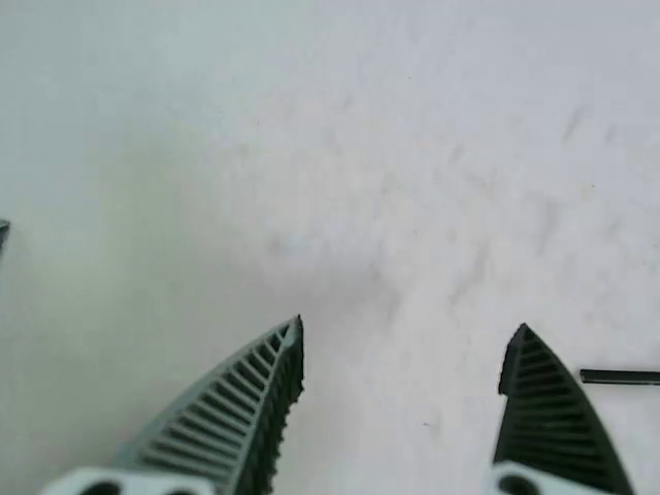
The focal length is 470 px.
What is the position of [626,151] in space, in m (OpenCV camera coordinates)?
(0.113, -0.033, 0.173)

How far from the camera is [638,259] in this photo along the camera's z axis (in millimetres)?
164

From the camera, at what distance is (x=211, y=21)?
19.7cm

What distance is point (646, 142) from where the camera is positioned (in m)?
0.173

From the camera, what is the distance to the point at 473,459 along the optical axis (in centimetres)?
15.3

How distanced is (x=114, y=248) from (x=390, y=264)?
0.102 meters

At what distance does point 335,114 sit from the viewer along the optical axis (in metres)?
0.184

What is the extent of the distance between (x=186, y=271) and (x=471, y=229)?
105 mm

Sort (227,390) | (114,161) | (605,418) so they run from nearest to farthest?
(227,390)
(605,418)
(114,161)

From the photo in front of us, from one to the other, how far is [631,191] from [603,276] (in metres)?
0.034

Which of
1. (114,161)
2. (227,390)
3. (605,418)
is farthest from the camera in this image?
(114,161)

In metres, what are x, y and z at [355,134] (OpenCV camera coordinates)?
(0.014, -0.041, 0.181)

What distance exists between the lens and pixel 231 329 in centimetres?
16.6

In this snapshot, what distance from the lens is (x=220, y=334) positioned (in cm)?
16.5

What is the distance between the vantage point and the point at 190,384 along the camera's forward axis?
160mm

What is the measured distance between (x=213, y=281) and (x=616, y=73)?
0.171 meters

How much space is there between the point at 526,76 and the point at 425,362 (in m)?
0.116

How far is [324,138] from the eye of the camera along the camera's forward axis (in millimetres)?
181

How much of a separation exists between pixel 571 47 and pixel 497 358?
12.3 centimetres

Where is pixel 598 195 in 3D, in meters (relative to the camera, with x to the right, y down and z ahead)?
(0.101, -0.017, 0.170)

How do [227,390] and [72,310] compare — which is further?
[72,310]
